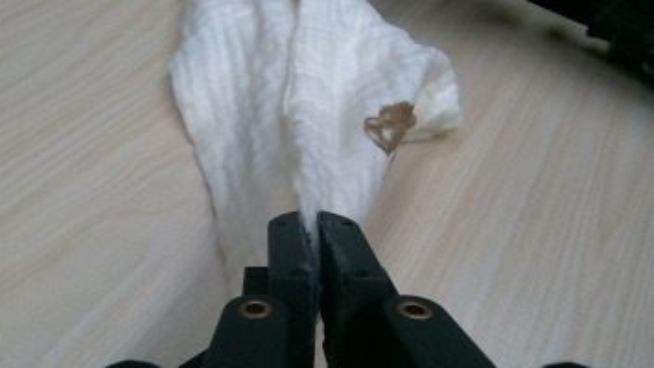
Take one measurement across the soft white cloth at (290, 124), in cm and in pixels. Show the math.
Physical size ≈ 14.0 cm
Edges: (195, 152), (453, 77)
Size in the image = √((453 - 195)² + (152 - 77)²) = 269 px
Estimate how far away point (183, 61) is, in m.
0.21
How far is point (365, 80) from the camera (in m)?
0.19
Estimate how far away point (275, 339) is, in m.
0.06
